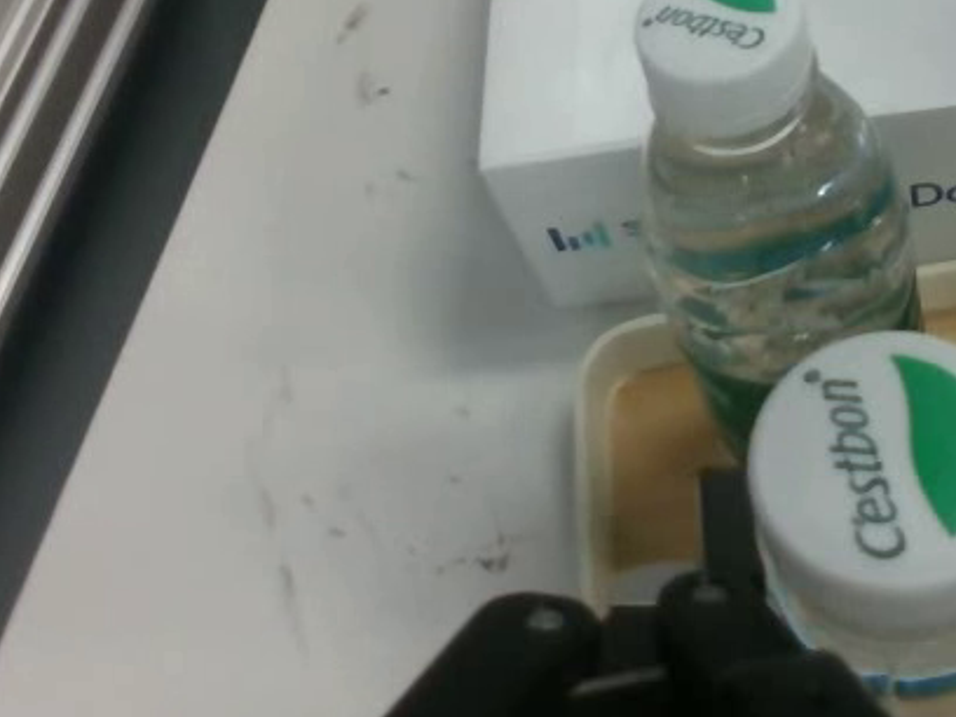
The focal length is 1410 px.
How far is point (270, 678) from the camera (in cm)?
41.4
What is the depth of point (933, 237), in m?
0.422
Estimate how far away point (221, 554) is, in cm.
44.0
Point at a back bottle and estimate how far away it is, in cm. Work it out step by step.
Position in the image: (767, 219)
Edges: (643, 246), (880, 140)
Size in pixels = sqrt((880 - 643)^2 + (246 - 140)^2) = 260 px
Actual size: about 5.6 cm
Distance = focal length * actual size / size in pixels = 1410 * 5.6 / 260 = 30.4 cm
